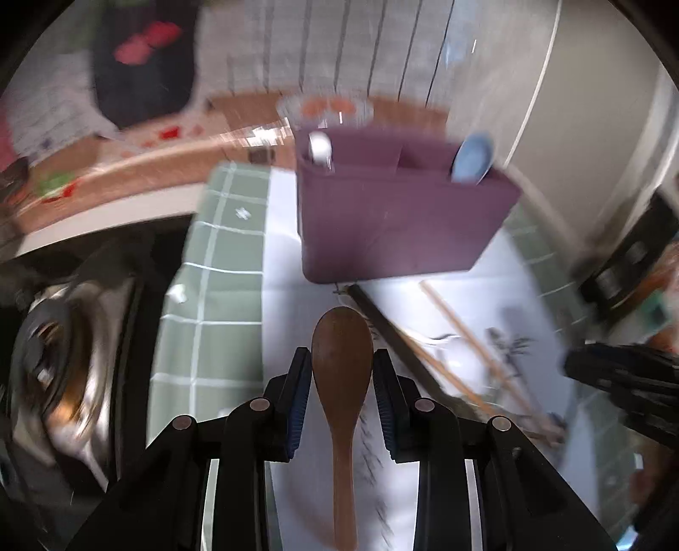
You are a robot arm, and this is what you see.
**Can you tell me whether pixel x=542, y=203 or pixel x=265, y=404 is closer to the camera? Answer in a sentence.**
That's pixel x=265, y=404.

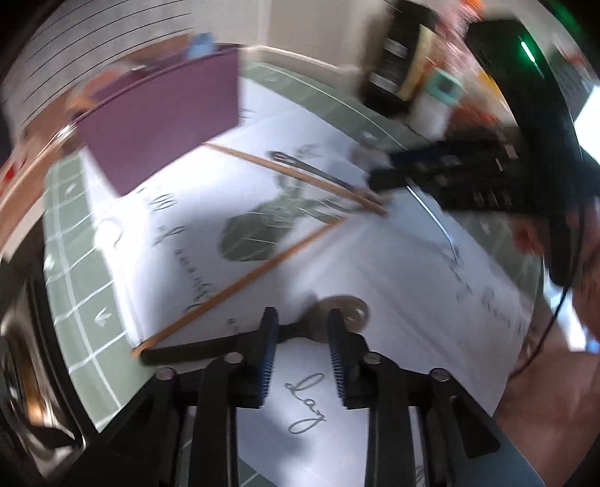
**Can you tell me whether pixel x=243, y=295 or pixel x=342, y=106 is closer to the camera? Answer in a sentence.**
That's pixel x=243, y=295.

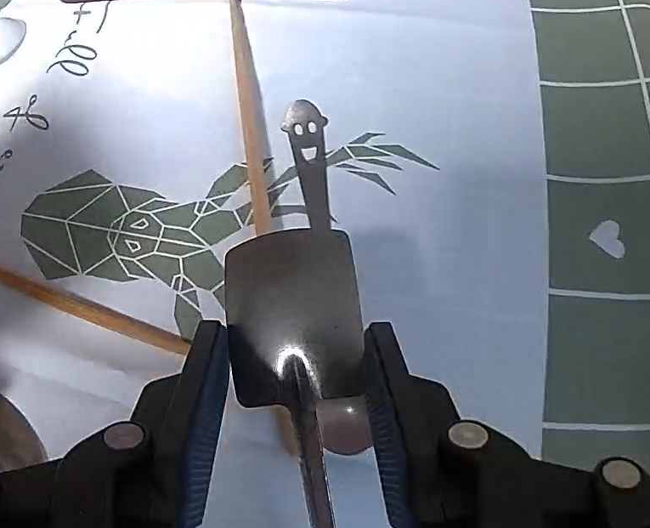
**Can you tell me whether pixel x=534, y=54 or the small metal spatula at x=290, y=305 is closer to the camera? Answer in a sentence.**
That's the small metal spatula at x=290, y=305.

